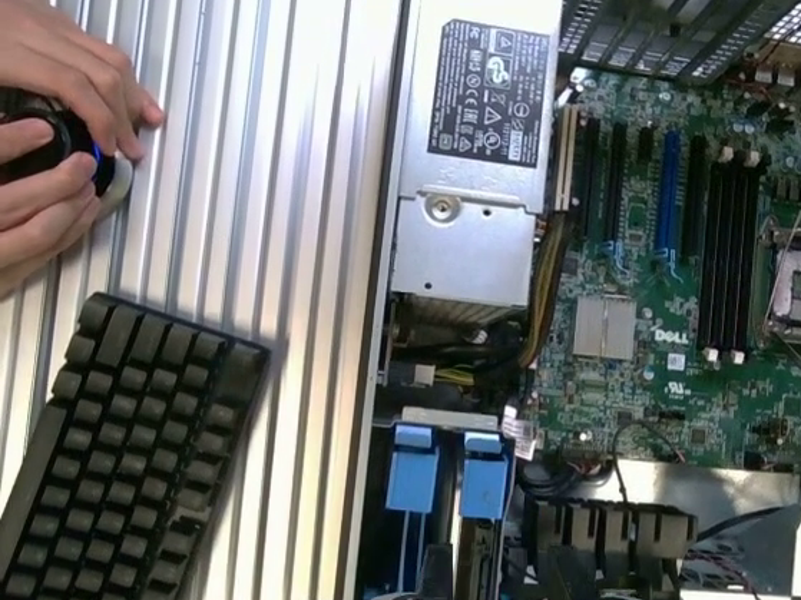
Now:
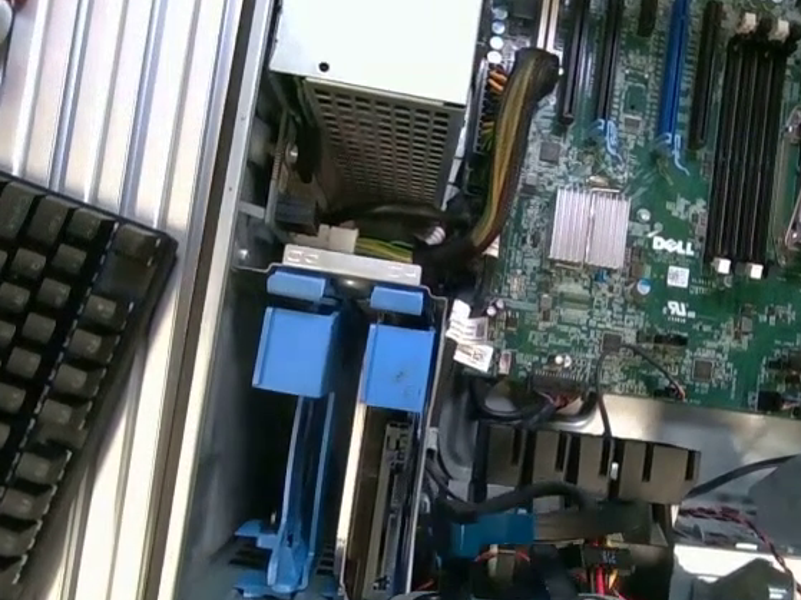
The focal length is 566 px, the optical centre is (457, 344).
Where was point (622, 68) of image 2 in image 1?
[626, 191]
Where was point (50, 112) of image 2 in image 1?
[162, 247]
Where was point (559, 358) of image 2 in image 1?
[583, 435]
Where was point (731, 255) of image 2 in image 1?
[718, 345]
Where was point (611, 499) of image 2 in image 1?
[630, 558]
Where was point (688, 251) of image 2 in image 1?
[683, 340]
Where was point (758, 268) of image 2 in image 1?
[741, 355]
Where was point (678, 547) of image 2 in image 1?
[682, 591]
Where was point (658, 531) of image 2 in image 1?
[667, 580]
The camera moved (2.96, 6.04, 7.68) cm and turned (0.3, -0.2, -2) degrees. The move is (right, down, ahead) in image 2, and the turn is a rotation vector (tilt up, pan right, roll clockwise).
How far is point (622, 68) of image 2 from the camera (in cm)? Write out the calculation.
In image 1: (626, 191)
Lens distortion: small
Corrected for the turn = (626, 191) rotated by (-0.3, 0.2, 2) degrees = (633, 200)
Shift in y = 200 − 68 = 132 px
Pixels from centre = 200 − 344 = -144 px
Depth = (focal length × move down − pixels from centre × move ahead) ÷ shift = (566 × 6.04 − (-144) × 7.68) ÷ 132 = (3418.64 − (-1105.92)) ÷ 132 = 4524.56 ÷ 132 = 34.3 cm
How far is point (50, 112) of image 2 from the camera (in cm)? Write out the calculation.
In image 1: (162, 247)
Lens distortion: small
Corrected for the turn = (162, 247) rotated by (-0.3, 0.2, 2) degrees = (168, 240)
Shift in y = 240 − 112 = 128 px
Pixels from centre = 240 − 344 = -104 px
Depth = (focal length × move down − pixels from centre × move ahead) ÷ shift = (566 × 6.04 − (-104) × 7.68) ÷ 128 = (3418.64 − (-798.72)) ÷ 128 = 4217.36 ÷ 128 = 32.9 cm
